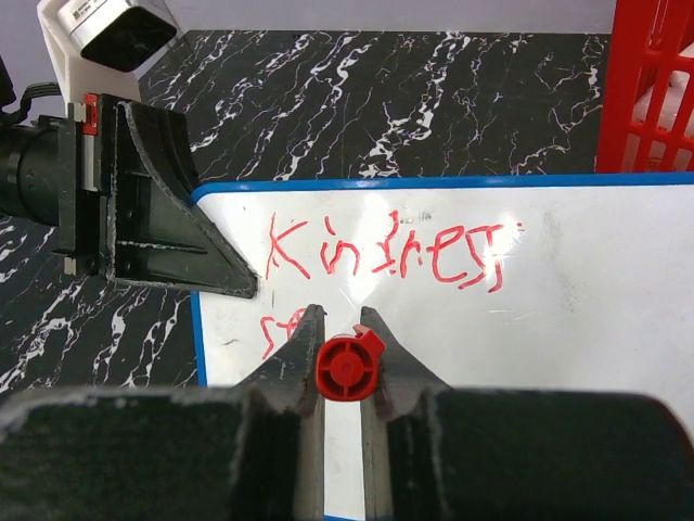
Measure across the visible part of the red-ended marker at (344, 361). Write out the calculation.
Physical span ≈ 1.3 cm
Edge pixels: (317, 356), (378, 369)
Span in the image = √((378 − 317)² + (369 − 356)²) = 62 px
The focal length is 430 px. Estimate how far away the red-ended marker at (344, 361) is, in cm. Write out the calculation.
Distance = focal length × physical span / span in the image = 430 × 1.3 / 62 = 9.0 cm
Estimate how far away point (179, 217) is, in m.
0.237
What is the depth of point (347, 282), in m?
0.241
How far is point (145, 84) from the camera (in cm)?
70.1
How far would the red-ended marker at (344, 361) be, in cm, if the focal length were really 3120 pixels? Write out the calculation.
Distance = focal length × physical span / span in the image = 3120 × 1.3 / 62 = 65.4 cm
